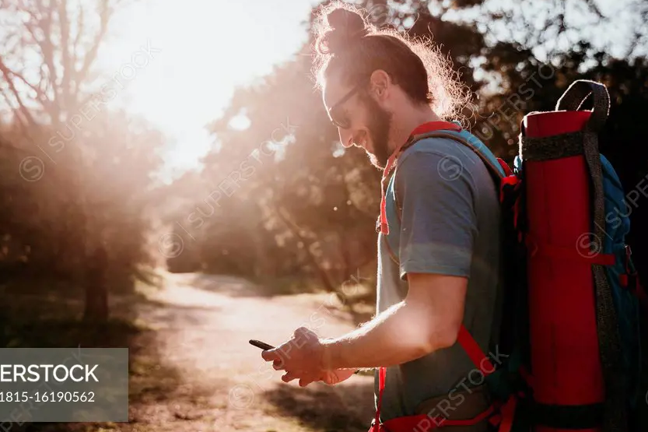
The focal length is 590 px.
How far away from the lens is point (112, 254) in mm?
20401

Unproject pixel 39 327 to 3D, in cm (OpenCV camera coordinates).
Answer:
(-696, 272, 1429)

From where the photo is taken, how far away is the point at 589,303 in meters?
1.61

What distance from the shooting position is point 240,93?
19740 mm

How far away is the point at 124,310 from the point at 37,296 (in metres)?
2.87

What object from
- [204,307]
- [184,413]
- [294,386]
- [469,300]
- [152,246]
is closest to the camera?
[469,300]

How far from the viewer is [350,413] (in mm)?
8839

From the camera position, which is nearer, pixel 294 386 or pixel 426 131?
pixel 426 131

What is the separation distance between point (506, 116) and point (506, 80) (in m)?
1.58

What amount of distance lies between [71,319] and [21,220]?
3160 mm

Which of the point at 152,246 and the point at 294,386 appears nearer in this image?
the point at 294,386

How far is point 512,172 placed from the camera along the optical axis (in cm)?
205

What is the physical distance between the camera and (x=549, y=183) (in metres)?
1.68

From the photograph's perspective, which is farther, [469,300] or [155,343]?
[155,343]

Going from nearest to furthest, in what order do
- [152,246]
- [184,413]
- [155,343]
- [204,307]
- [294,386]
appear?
[184,413] < [294,386] < [155,343] < [152,246] < [204,307]

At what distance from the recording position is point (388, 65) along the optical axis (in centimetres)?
186

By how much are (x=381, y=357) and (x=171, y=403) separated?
8158 millimetres

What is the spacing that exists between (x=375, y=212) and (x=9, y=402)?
10692mm

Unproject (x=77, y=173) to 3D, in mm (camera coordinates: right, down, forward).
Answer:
(-5891, -1003, 13941)

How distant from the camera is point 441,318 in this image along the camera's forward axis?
144cm

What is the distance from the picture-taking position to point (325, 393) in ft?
33.4

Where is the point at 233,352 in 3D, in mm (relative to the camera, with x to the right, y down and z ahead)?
(-2090, 3167, 13719)

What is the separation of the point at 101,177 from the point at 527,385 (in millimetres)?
14199
